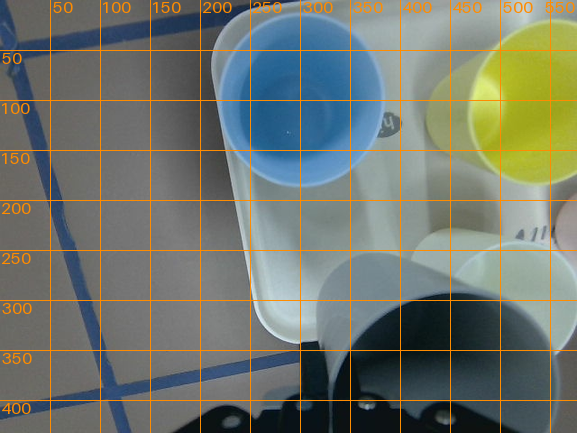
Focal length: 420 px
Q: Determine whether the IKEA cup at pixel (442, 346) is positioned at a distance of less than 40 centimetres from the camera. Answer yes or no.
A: yes
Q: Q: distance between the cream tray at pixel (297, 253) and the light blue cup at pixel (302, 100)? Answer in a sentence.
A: Between the cream tray at pixel (297, 253) and the light blue cup at pixel (302, 100), the distance is 11.0 centimetres.
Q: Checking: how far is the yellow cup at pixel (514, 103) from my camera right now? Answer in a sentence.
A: The yellow cup at pixel (514, 103) has a depth from the camera of 28.6 centimetres.
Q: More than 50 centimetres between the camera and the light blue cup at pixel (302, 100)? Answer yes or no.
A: no
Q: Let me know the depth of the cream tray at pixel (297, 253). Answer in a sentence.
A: The cream tray at pixel (297, 253) sits 31.1 centimetres from the camera.
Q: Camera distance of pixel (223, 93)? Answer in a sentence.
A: Pixel (223, 93) has a depth from the camera of 22.2 centimetres.
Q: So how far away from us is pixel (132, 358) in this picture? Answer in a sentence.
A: The camera is separated from pixel (132, 358) by 32.2 centimetres.
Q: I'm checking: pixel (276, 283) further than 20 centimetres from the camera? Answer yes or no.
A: yes
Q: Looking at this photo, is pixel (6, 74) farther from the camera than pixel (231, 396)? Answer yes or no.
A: no
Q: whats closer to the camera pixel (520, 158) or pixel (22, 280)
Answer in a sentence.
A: Comparing pixel (520, 158) with pixel (22, 280), the nearer to the camera is pixel (520, 158).
